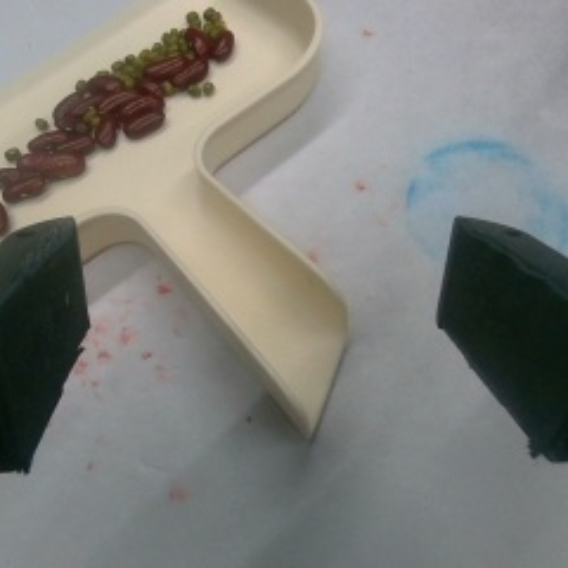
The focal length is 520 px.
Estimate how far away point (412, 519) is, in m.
0.117
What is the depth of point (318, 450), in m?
0.128
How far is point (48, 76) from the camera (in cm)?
21.2
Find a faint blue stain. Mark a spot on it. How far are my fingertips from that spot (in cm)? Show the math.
Where the fingertips would meet: at (259, 262), depth: about 10.8 cm
Faint blue stain: at (479, 181), depth: about 15.6 cm
Forward = object depth - fingertip depth = 15.6 - 10.8 = 4.8 cm
Right of the fingertips: about 6.9 cm
Down from the fingertips: about -2.7 cm
Total distance = sqrt(forward^2 + right^2 + down^2) = sqrt(4.8^2 + 6.9^2 + (-2.7)^2) = 8.8 cm
